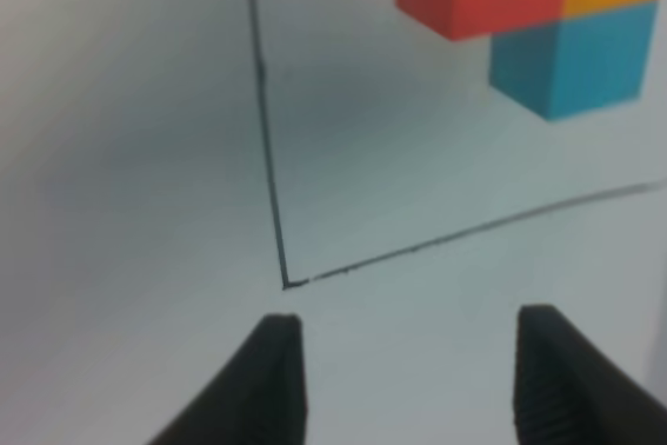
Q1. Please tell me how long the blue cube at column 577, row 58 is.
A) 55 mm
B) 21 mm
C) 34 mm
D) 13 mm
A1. A

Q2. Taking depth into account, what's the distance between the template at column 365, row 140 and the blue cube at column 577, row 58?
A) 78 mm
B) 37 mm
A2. A

